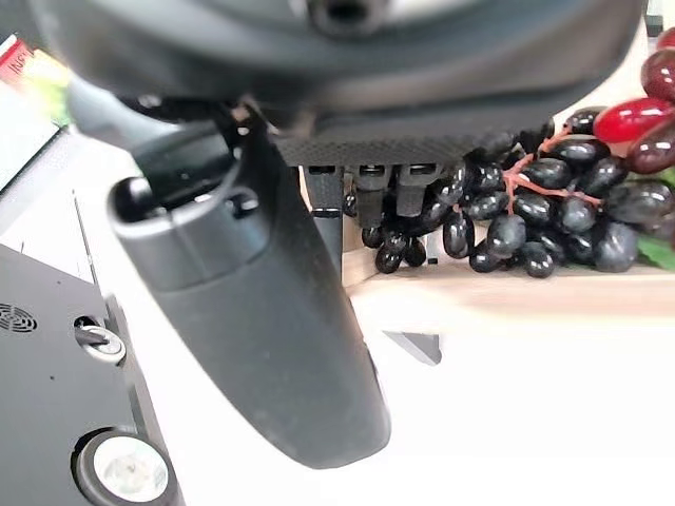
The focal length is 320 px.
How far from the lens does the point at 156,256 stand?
0.170 ft

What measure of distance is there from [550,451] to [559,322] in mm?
340

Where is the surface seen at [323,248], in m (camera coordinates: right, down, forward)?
(-0.003, -0.003, 0.071)

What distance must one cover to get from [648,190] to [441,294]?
4.40 inches

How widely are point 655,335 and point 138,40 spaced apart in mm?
177

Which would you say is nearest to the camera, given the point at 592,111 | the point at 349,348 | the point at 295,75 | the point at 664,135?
the point at 295,75

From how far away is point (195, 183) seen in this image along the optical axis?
0.054 meters

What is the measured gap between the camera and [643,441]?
33.2cm

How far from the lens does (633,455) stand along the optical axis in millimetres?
331

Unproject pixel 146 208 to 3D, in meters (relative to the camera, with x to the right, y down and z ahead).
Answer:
(-0.032, -0.009, 0.054)

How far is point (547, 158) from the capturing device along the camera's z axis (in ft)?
0.679

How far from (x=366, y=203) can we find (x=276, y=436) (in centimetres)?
11.4

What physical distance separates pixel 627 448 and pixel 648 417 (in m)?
0.040

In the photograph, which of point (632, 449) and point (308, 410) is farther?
point (632, 449)

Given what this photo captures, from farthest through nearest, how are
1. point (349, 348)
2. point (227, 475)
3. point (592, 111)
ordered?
1. point (227, 475)
2. point (592, 111)
3. point (349, 348)

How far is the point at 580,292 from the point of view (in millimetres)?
163

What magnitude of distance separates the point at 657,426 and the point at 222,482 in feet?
2.071

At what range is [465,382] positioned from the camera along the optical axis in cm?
44.9

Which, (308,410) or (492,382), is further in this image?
(492,382)

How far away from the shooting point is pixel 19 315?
0.603 meters

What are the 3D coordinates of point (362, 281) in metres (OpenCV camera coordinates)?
(0.019, 0.014, 0.227)

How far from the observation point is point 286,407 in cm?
7.5

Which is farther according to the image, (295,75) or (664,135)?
(664,135)
